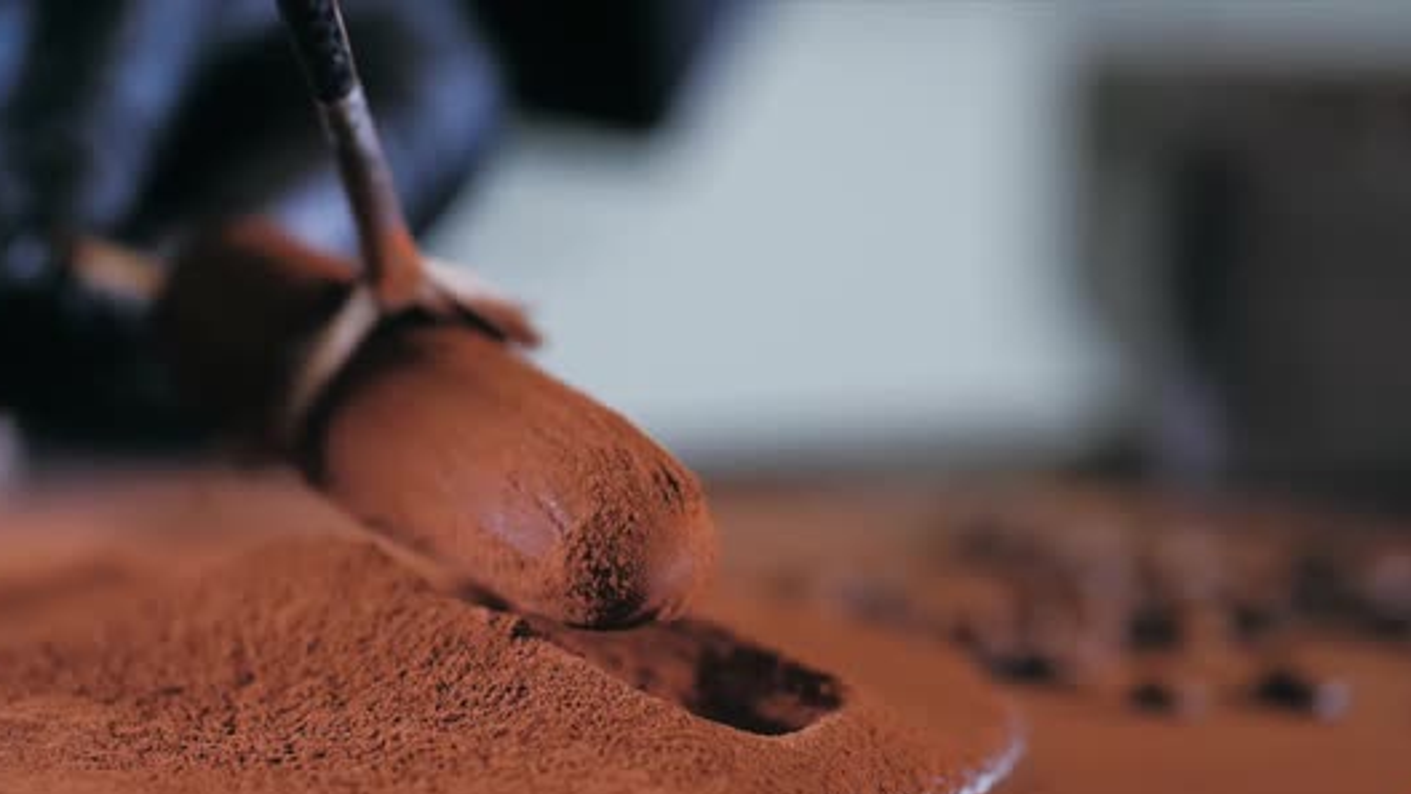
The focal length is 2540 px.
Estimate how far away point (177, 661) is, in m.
0.238
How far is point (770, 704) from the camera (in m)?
0.235
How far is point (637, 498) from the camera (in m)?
0.217
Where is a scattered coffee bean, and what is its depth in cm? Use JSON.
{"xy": [1305, 693], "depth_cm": 29.2}
